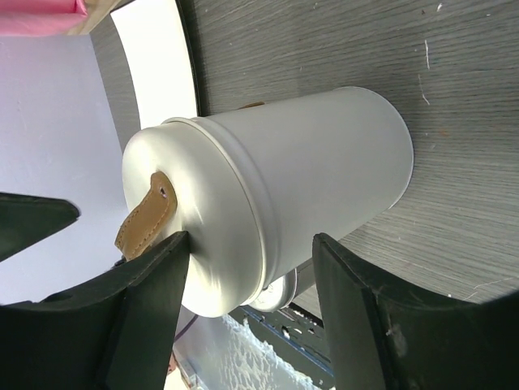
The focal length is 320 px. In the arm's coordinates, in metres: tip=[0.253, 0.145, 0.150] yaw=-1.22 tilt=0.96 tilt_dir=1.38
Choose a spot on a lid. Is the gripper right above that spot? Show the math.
Lid: at (225, 274)
Where the gripper would land: (250, 236)
Offset right in the image: about 0.005 m, after correcting for the viewing angle (in raw pixels, the point is left of the landing spot)
Offset up in the image: about -0.010 m
Image right, in the arm's axes = (cos(yaw), sin(yaw)) = (cos(-1.22), sin(-1.22)) = (0.344, -0.939)
Image up, in the arm's axes = (-sin(yaw), cos(yaw)) = (0.939, 0.344)
Move = offset right * image right + offset up * image up = 0.005 * (0.344, -0.939) + (-0.010) * (0.939, 0.344) = (-0.008, -0.008) m
Goal = tip + move = (0.253, 0.145) + (-0.008, -0.008) = (0.245, 0.137) m
Length of the move = sqrt((-0.008)^2 + (-0.008)^2) = 0.011 m
Lined up (within 0.02 m)? 0.011 < 0.02, so yes
